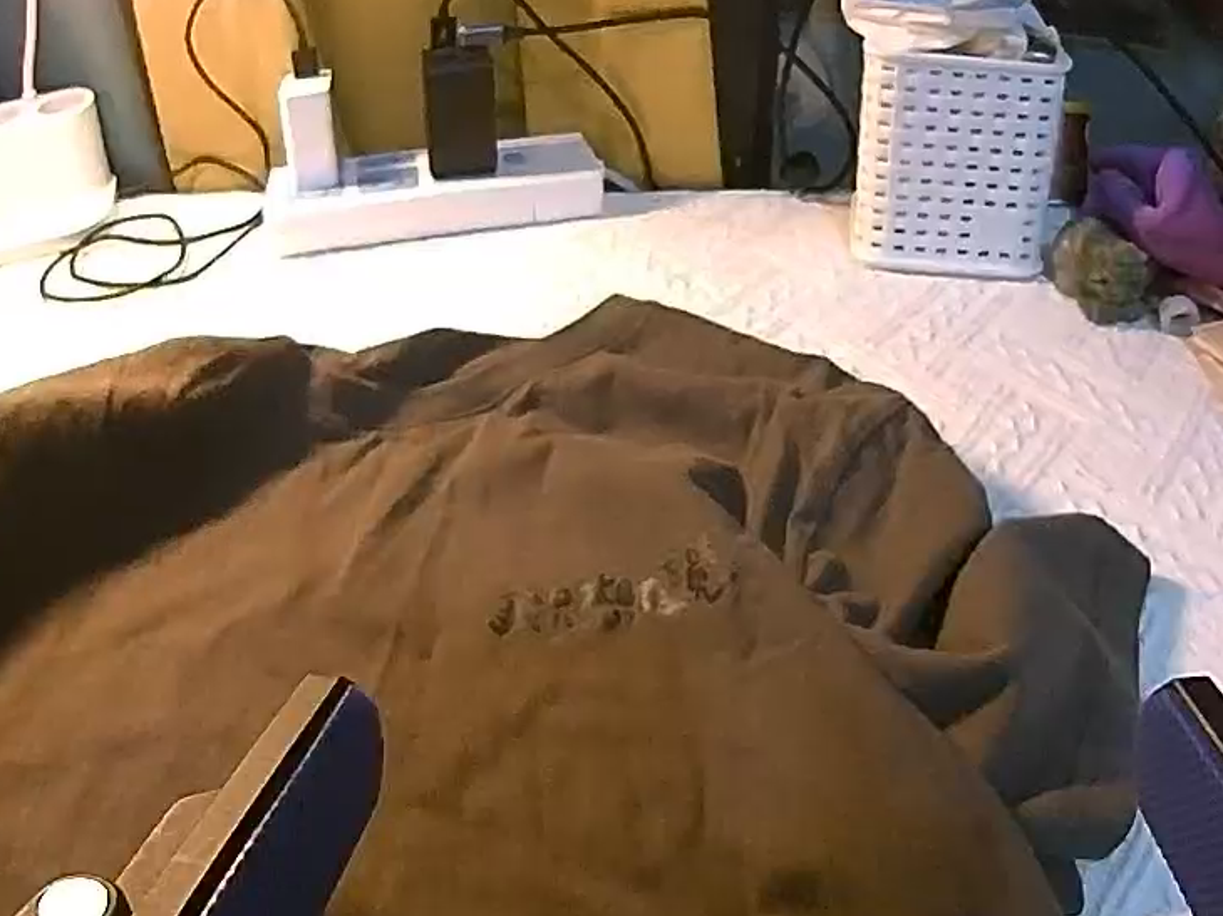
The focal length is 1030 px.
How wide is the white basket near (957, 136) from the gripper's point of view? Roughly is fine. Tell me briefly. Just about 9 centimeters.
